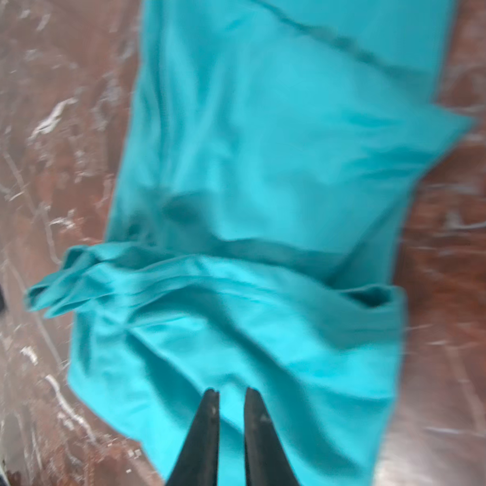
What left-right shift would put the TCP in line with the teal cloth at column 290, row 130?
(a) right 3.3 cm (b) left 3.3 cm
a
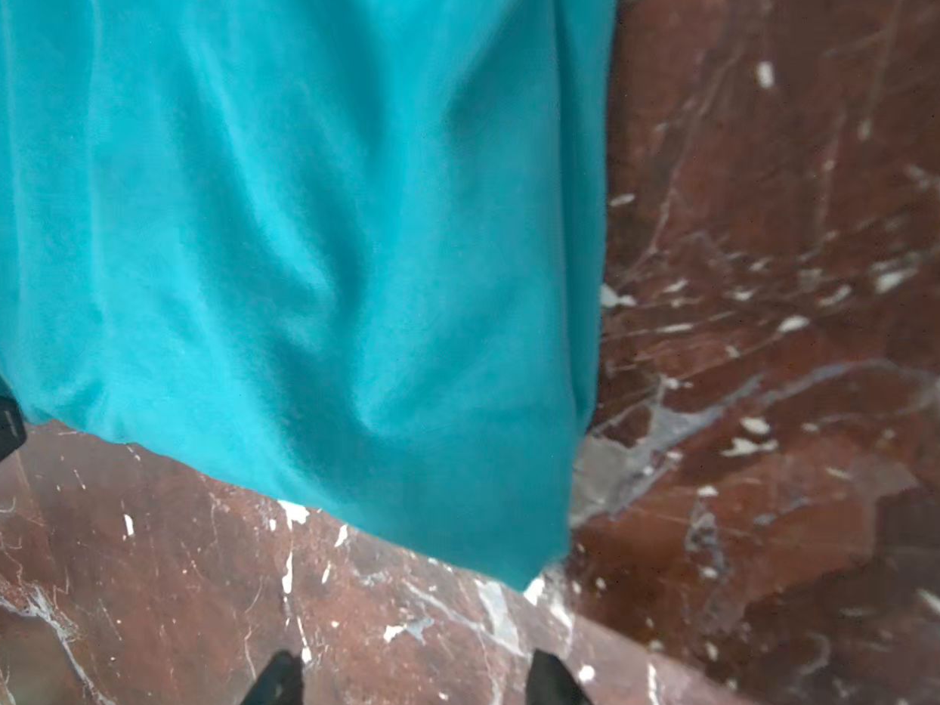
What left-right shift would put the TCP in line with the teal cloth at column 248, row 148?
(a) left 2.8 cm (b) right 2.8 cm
a
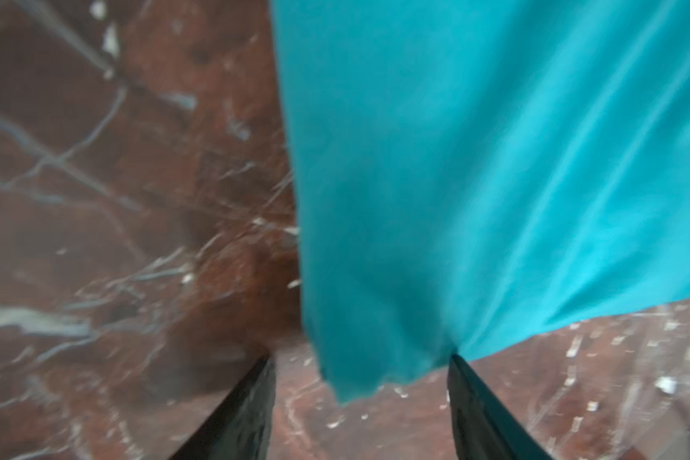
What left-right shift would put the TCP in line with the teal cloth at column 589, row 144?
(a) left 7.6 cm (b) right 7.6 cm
b
